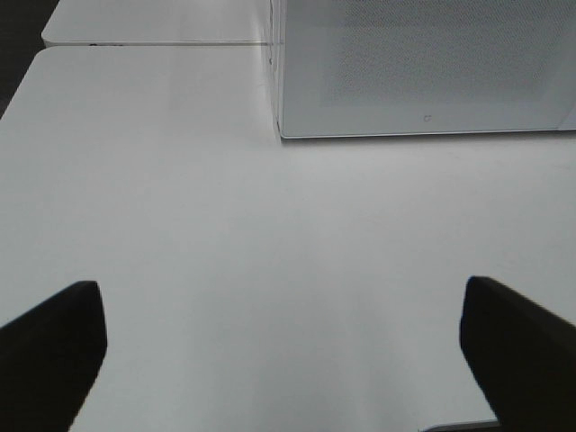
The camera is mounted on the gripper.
depth of point 481,101
Use centimetres.
Point 481,101 sits about 48.0 centimeters away.
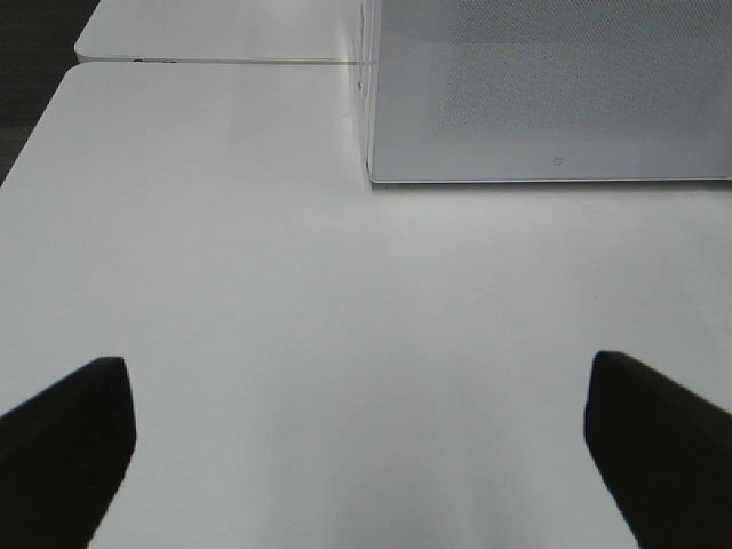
depth of point 531,229
Use centimetres.
Point 531,229 sits about 48.6 centimeters away.
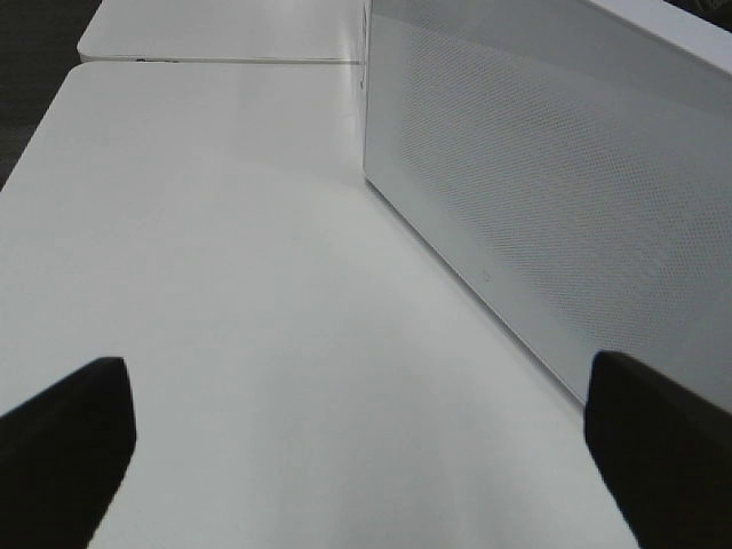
depth of point 575,24
Use centimetres.
Point 575,24 sits about 27.1 centimeters away.
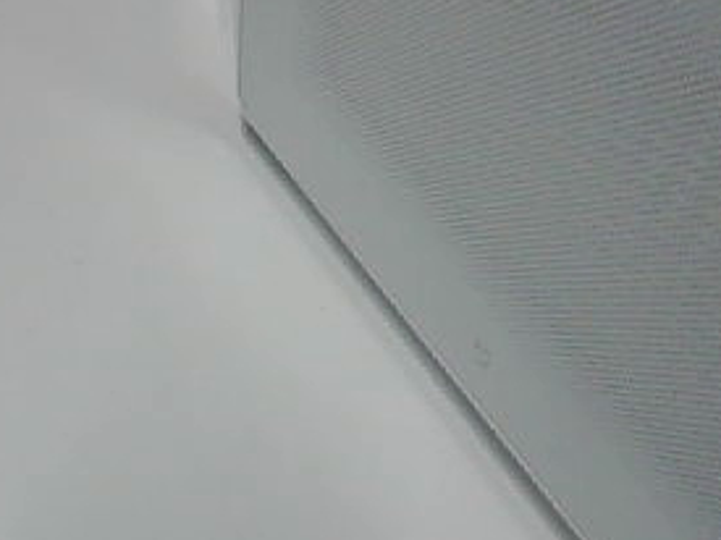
depth of point 415,176
Use centimetres.
Point 415,176 sits about 42.5 centimeters away.
